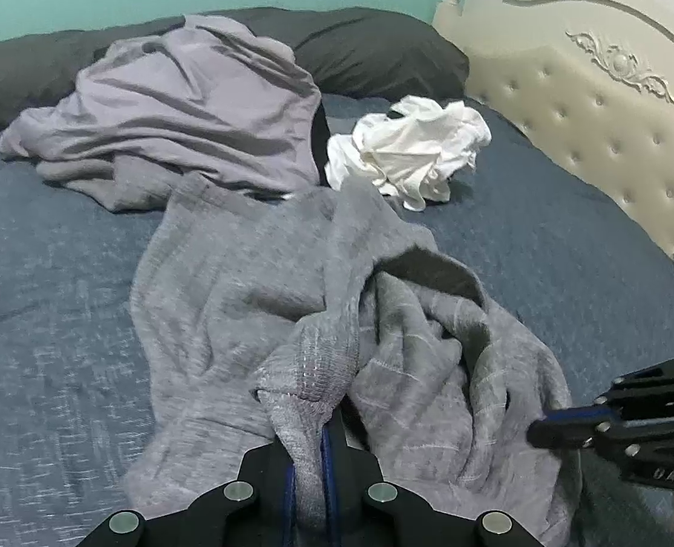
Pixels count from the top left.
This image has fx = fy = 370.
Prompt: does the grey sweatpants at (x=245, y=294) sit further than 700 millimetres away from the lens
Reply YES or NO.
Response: NO

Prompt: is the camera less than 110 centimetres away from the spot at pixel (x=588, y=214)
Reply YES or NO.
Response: YES

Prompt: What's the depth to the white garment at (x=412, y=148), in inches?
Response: approximately 20.5 inches

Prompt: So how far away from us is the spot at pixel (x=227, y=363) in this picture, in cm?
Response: approximately 22.5 centimetres

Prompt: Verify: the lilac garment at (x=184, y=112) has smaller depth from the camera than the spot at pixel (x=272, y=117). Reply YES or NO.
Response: YES

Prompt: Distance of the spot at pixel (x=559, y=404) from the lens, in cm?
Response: approximately 19.2 centimetres

